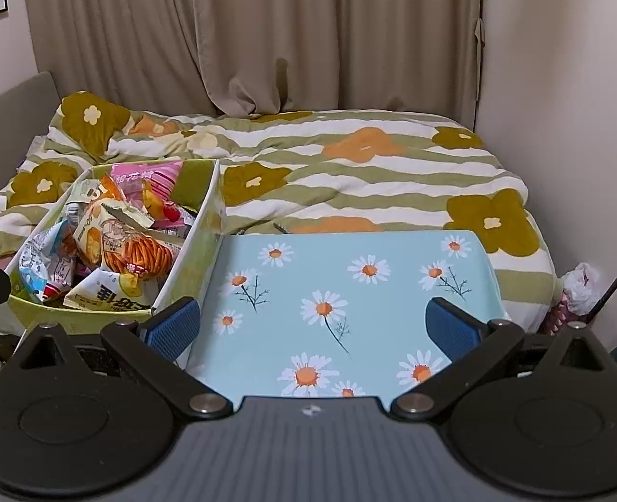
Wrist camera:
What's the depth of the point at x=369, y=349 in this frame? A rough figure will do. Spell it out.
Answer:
Forty-one centimetres.
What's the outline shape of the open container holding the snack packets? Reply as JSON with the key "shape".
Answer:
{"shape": "rectangular"}
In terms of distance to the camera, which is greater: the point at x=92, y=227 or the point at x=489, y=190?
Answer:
The point at x=489, y=190.
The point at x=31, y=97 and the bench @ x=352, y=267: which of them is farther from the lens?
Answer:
The point at x=31, y=97.
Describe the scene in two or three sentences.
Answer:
A light blue surface with a white daisy print sits in front of a bed with striped, flower-patterned bedding and a brown curtain behind it. On the left is a pale green box filled with snack packets. Dark gripper parts with blue pads show along the bottom of the frame.
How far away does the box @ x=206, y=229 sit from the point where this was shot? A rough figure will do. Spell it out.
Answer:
Forty-three centimetres.
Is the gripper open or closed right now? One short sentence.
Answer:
The gripper is open.
